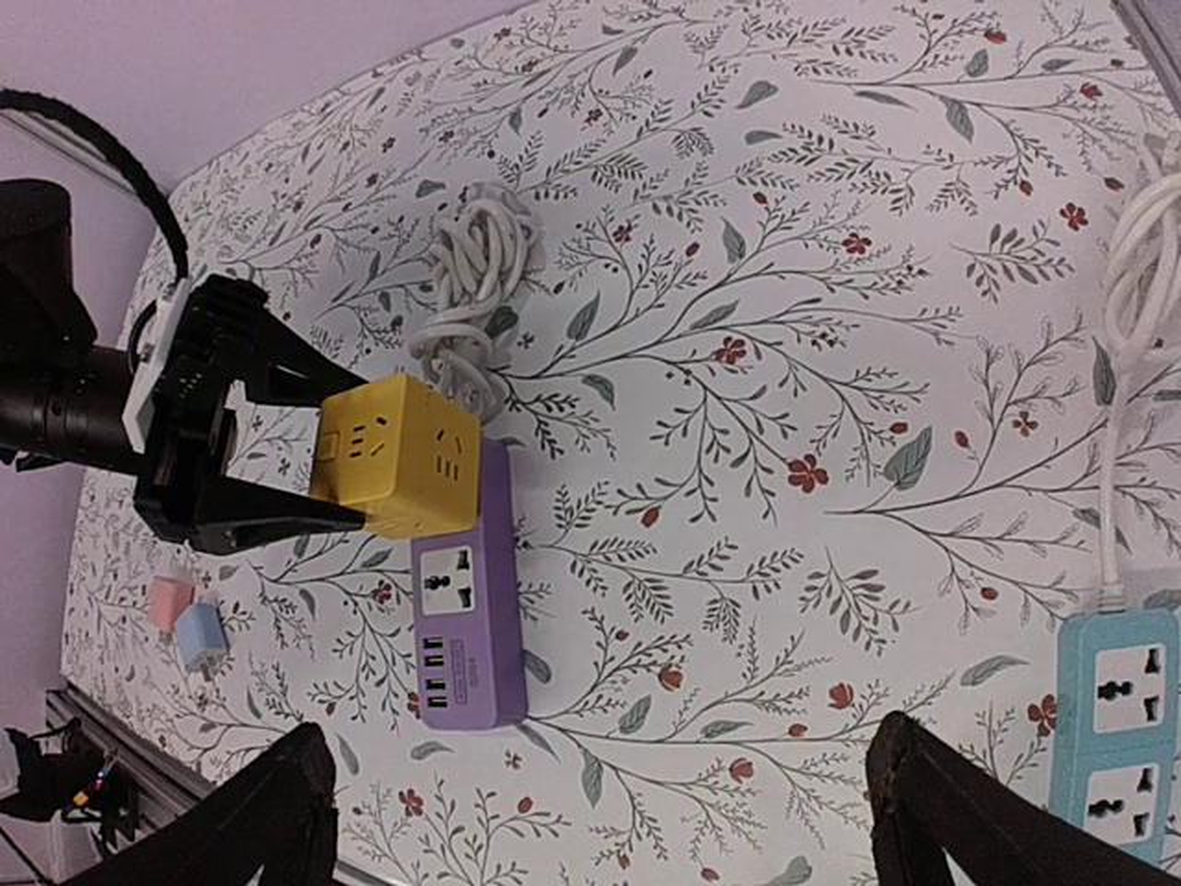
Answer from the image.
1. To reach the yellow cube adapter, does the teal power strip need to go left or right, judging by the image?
Left.
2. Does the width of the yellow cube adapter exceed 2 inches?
Yes.
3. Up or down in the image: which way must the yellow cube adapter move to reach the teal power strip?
Down.
